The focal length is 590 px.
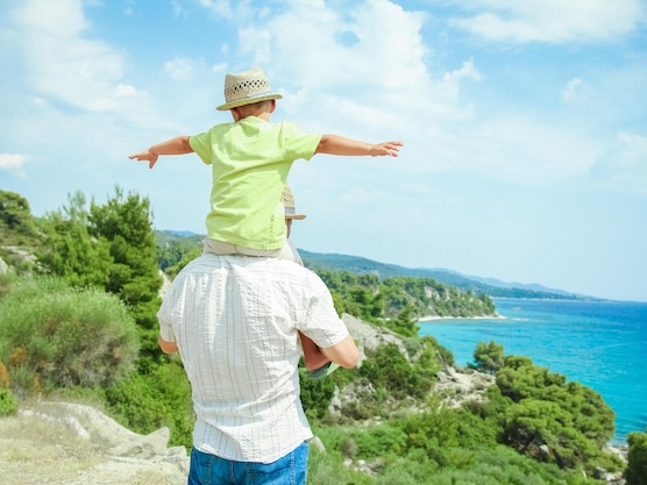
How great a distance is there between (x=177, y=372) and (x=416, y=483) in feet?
28.0

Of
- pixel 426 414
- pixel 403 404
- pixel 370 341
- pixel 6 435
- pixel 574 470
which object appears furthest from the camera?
pixel 370 341

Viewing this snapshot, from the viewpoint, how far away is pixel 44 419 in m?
8.78

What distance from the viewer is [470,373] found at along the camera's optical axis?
4957 centimetres

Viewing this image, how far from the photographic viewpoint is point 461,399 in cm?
3763

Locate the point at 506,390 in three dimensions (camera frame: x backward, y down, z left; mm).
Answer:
(-37964, 9409, -11664)

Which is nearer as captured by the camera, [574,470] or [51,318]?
[51,318]

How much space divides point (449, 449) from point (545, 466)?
5.78m

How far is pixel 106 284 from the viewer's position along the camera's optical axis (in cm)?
2026

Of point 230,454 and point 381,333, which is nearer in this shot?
point 230,454

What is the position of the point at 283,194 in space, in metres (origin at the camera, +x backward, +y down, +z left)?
(-1.84, -0.15, 0.12)

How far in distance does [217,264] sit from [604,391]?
71.8 m

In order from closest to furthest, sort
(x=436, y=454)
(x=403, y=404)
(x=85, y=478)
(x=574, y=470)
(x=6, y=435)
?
(x=85, y=478), (x=6, y=435), (x=436, y=454), (x=574, y=470), (x=403, y=404)

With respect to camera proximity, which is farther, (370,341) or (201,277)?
(370,341)

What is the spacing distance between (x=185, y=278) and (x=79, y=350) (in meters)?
14.3

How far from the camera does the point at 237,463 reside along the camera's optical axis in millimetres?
1654

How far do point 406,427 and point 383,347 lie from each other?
15846 millimetres

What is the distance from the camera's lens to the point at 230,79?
186 cm

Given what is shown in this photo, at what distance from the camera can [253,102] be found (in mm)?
1830

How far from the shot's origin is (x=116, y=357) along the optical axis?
1543cm

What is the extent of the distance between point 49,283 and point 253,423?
55.9 feet

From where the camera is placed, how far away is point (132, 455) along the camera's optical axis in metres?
7.47

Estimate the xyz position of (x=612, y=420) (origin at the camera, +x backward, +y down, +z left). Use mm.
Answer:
(-33450, 9957, -16167)
